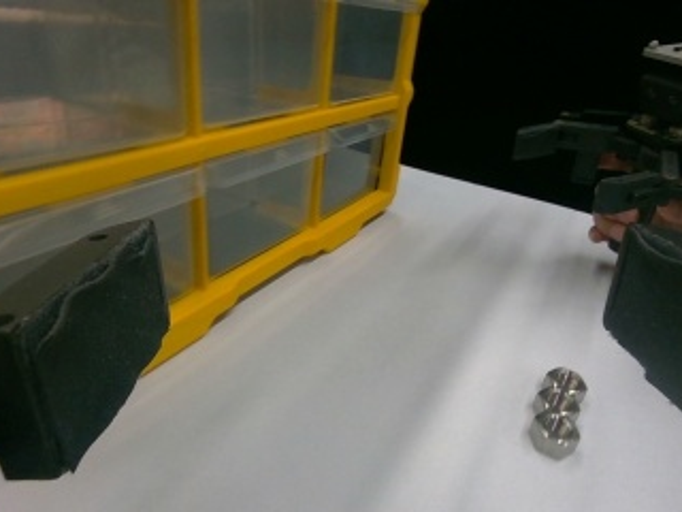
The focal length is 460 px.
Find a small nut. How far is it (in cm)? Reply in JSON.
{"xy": [553, 429], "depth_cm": 24.4}
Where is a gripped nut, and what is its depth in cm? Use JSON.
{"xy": [555, 400], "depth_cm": 26.5}
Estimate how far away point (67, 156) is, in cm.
19.0
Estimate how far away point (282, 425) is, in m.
0.237
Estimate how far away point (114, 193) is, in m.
0.208
